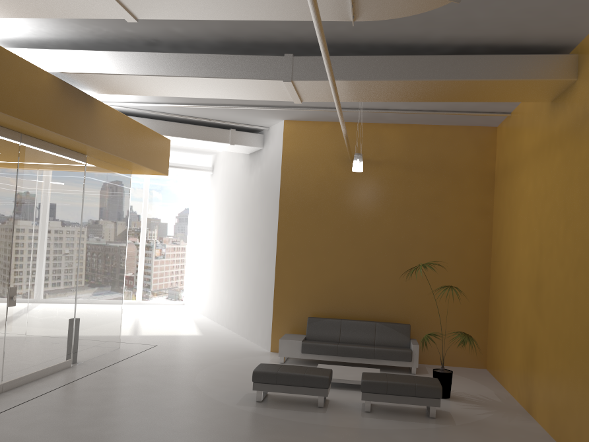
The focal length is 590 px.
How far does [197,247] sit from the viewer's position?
17.5 m

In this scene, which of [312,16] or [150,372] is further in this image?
[150,372]

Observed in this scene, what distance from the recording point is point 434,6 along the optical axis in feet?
16.1

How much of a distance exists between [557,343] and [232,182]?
30.6 feet

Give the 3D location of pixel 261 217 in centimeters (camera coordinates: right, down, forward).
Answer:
(-68, -7, 1228)

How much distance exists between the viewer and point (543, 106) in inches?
309

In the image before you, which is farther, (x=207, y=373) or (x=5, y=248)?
(x=207, y=373)

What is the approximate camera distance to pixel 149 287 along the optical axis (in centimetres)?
1832

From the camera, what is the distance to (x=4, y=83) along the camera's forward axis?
636 cm

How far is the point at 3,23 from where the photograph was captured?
707 cm

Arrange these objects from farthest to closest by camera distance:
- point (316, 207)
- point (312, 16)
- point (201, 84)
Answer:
point (316, 207)
point (201, 84)
point (312, 16)

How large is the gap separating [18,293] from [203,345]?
4528mm

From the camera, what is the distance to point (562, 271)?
21.9ft

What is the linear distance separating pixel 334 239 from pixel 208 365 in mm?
3329

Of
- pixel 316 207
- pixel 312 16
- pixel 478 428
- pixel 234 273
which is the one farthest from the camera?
pixel 234 273

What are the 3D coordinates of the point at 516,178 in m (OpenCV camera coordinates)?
(3.50, -0.67, 9.17)

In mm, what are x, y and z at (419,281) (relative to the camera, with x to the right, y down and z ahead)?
(2348, 1140, 10943)

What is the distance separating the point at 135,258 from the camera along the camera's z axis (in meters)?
18.2

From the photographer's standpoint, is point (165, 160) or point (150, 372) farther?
point (165, 160)

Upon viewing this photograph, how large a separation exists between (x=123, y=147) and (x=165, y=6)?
448 cm

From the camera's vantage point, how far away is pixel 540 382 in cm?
732

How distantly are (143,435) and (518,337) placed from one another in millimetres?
5466

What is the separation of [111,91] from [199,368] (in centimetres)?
446
